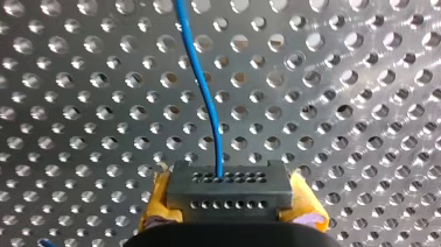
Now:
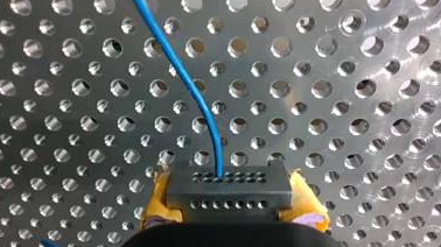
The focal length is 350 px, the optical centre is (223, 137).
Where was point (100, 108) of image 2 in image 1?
[116, 99]
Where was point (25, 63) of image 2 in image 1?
[49, 58]
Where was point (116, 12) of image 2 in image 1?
[134, 12]
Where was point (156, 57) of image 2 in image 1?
[168, 52]
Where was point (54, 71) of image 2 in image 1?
[76, 65]
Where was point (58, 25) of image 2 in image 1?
[82, 23]
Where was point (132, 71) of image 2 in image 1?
[146, 65]
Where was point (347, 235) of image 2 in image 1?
hidden
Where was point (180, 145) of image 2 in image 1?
[186, 131]
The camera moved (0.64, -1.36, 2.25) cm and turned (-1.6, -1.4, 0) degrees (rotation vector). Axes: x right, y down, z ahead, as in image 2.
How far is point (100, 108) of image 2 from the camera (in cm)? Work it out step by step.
In image 1: (116, 99)
Lens distortion: small
With the camera's turn undone = (116, 99) rotated by (1.6, 1.4, 0) degrees = (125, 89)
Shift in x = 125 - 100 = 25 px
Pixels from centre = 125 - 223 = -98 px
Depth = (focal length · move right - pixels from centre · move ahead) / shift = (350 · 0.64 - (-98) · 2.25) / 25 = (224 - (-220.5)) / 25 = 444.5 / 25 = 17.8 cm
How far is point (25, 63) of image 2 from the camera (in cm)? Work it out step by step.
In image 1: (49, 58)
Lens distortion: small
With the camera's turn undone = (49, 58) rotated by (1.6, 1.4, 0) degrees = (58, 49)
Shift in x = 58 - 25 = 33 px
Pixels from centre = 58 - 223 = -165 px
Depth = (focal length · move right - pixels from centre · move ahead) / shift = (350 · 0.64 - (-165) · 2.25) / 33 = (224 - (-371.25)) / 33 = 595.25 / 33 = 18.0 cm
